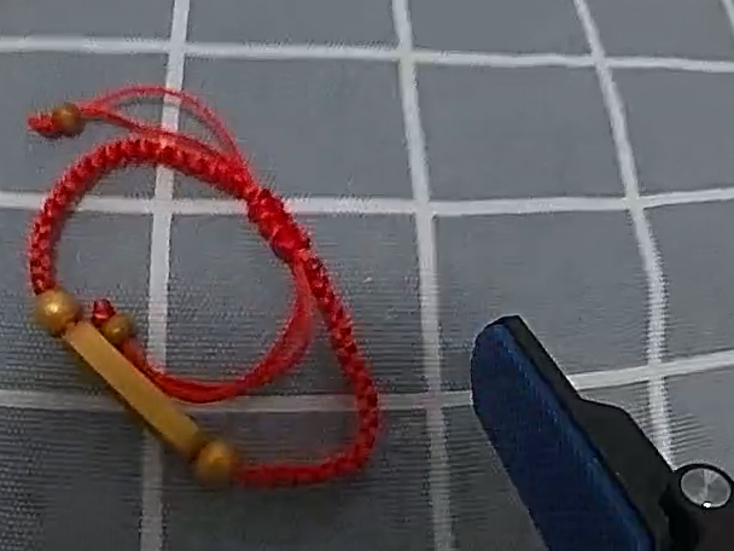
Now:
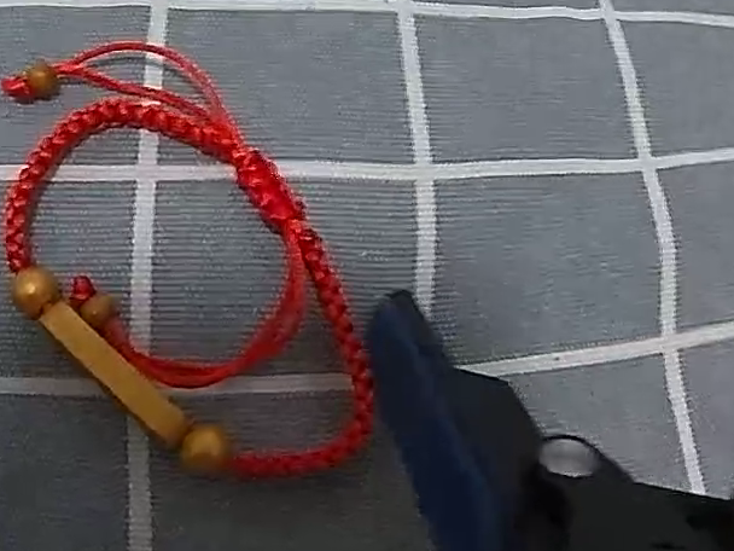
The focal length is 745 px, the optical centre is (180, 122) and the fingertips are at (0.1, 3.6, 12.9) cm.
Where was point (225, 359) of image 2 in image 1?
[236, 378]
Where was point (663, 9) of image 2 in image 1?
[654, 55]
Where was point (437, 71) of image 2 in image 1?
[436, 115]
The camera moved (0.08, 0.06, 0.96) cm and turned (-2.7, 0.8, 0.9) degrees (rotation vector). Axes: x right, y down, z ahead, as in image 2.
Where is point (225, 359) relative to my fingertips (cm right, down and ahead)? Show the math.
Match in image 1: (236, 378)
Lens distortion: too large to triangulate
Depth by eye ≈ 11.2 cm
Right of the camera = (x − centre x) × depth ÷ focal length = (225 − 180) × 11.2 ÷ 745 = 0.7 cm
Down from the camera = (y − centre y) × depth ÷ focal length = (359 − 122) × 11.2 ÷ 745 = 3.6 cm
Offset = (right, down, depth) − fingertips = (0.7, 3.6, 11.2) − (0.1, 3.6, 12.9) = (0.6, 0.0, -1.7) cm
Is that point where the fingertips would close? yes
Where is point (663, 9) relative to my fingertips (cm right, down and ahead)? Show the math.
Match in image 1: (654, 55)
Lens distortion: too large to triangulate
Depth by eye ≈ 14.4 cm
Right of the camera ≈ 11.1 cm
Down from the camera ≈ -2.6 cm
Offset = (right, down, depth) − fingertips = (11.1, -2.6, 14.4) − (0.1, 3.6, 12.9) = (11.0, -6.2, 1.5) cm
Is that point where the fingertips would close? no
